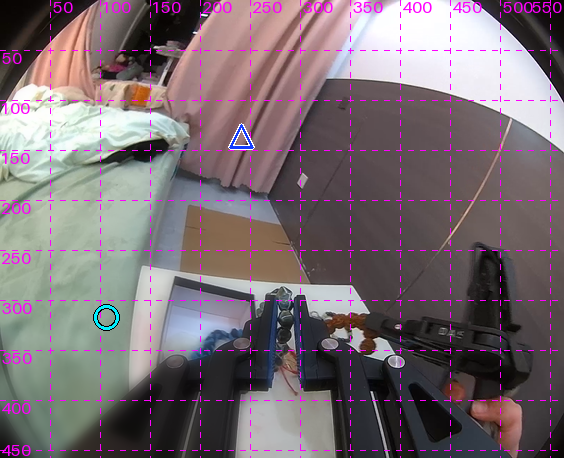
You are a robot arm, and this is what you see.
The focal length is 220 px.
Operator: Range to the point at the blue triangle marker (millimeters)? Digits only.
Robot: 1331
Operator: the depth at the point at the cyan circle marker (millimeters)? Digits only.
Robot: 187
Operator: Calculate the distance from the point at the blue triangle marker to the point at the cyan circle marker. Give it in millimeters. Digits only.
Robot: 1416
